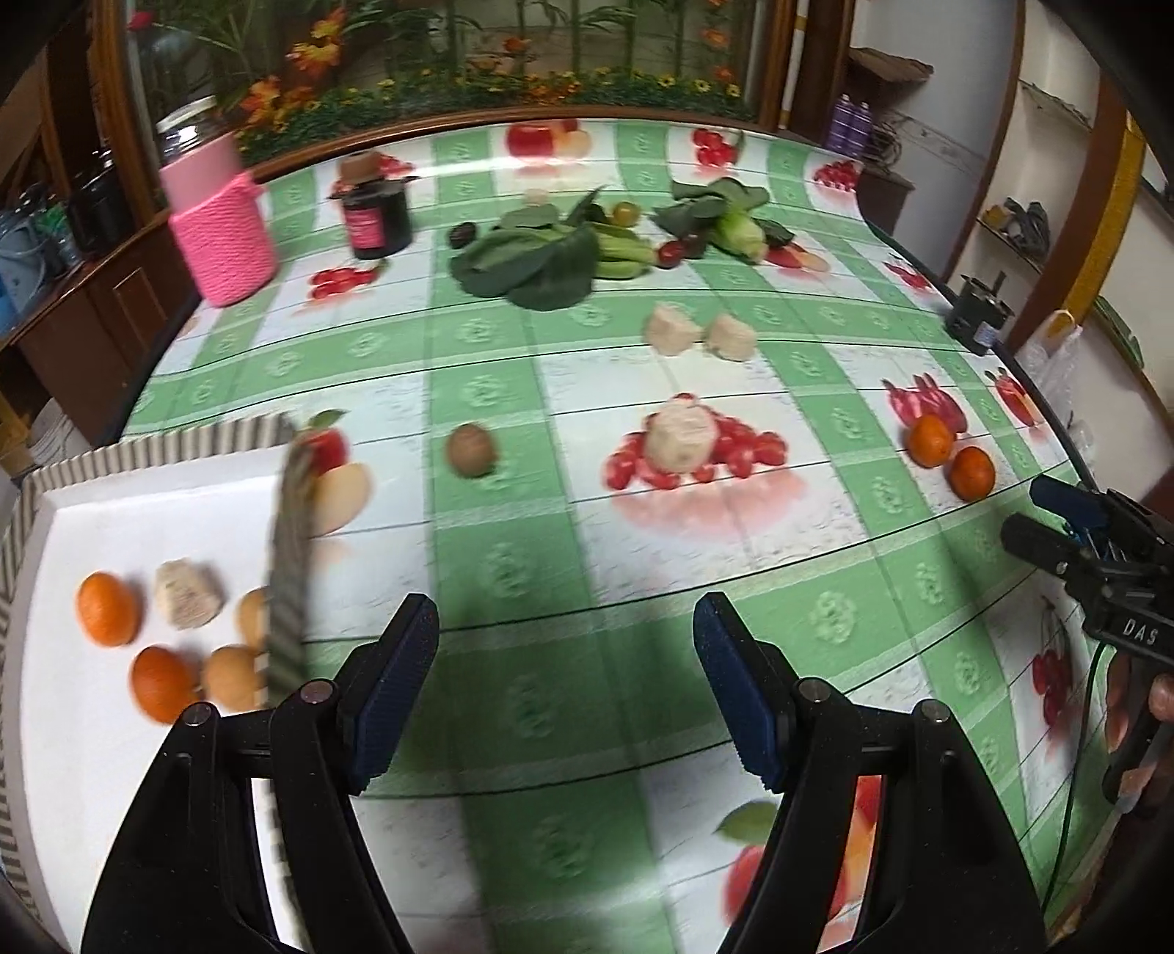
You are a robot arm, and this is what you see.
Operator: Does moving the small brown kiwi-like fruit @ 472,448 a short way to the left in the image take it farther from the pale chunk?
Robot: yes
Operator: Panning a tight window horizontally from the small brown kiwi-like fruit @ 472,448 toward the pale chunk: is that a pan to the right or left?
Robot: right
